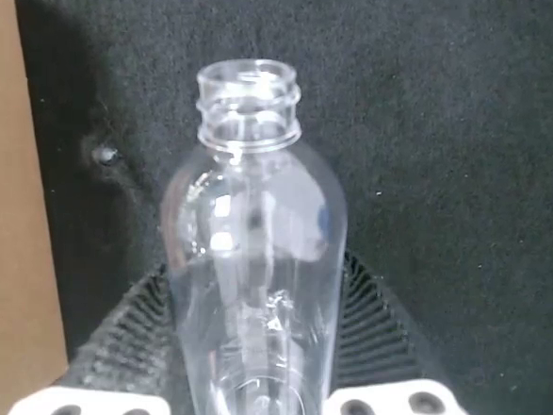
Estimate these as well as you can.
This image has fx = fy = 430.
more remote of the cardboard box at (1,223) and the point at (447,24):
The point at (447,24).
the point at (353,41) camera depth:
16.0 centimetres.
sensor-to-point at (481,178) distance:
15.9 centimetres.
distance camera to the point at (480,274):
16.0 centimetres.
